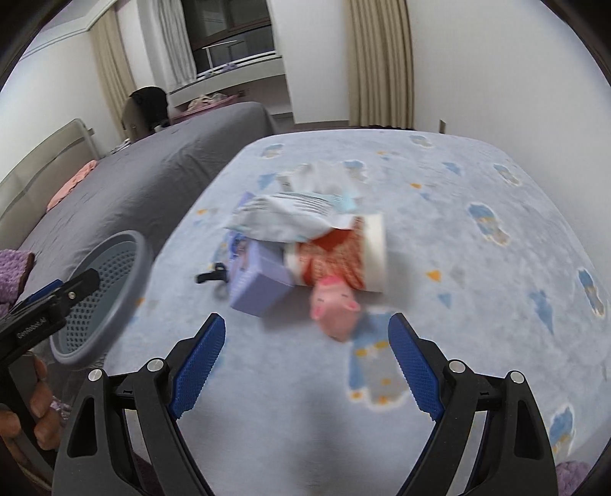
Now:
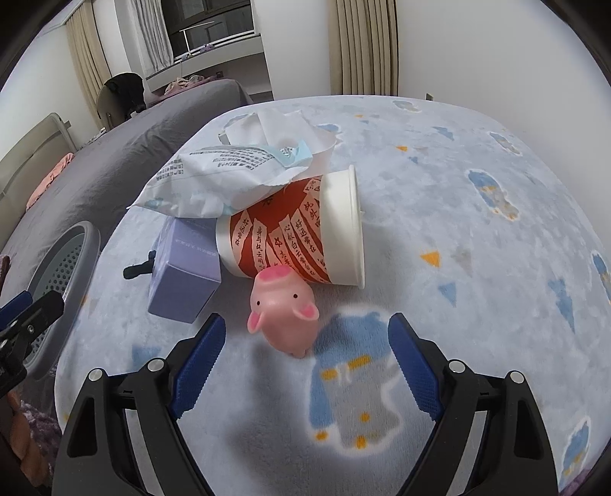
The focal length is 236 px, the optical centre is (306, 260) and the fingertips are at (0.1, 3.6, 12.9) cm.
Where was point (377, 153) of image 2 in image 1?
[396, 190]
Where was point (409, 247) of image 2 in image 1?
[417, 267]
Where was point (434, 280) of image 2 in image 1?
[435, 291]
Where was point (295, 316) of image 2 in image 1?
[345, 308]
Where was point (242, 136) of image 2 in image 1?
[301, 181]
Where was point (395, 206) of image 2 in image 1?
[409, 236]
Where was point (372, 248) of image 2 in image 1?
[392, 268]
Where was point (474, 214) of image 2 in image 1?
[470, 242]
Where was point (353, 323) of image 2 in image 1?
[378, 318]
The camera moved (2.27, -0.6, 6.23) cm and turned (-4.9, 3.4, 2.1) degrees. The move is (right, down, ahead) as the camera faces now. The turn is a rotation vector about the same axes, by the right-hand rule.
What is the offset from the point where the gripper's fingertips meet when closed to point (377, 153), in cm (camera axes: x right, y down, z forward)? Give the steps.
In image 1: (396, 190)
Lens distortion: too large to triangulate
Depth: about 24.9 cm
Right of the camera: about 8.4 cm
Down from the camera: about -12.8 cm
From the fingertips = (right, down, depth) - fingertips = (8.4, -12.8, 24.9) - (0.1, 3.6, 12.9) = (8.3, -16.4, 12.0) cm
Would the fingertips close on that exact spot? no
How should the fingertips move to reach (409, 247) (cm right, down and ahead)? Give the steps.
In image 1: (417, 267)
Lens distortion: small
Without the rotation = (417, 267) rotated by (4.9, -3.4, -2.1) degrees = (400, 243)
Disparity in x = 400 - 409 = -9 px, too small to triangulate
Depth: about 16.3 cm
Right of the camera: about 7.6 cm
Down from the camera: about -1.0 cm
From the fingertips = (right, down, depth) - fingertips = (7.6, -1.0, 16.3) - (0.1, 3.6, 12.9) = (7.5, -4.6, 3.4) cm
Would the fingertips close on that exact spot? no
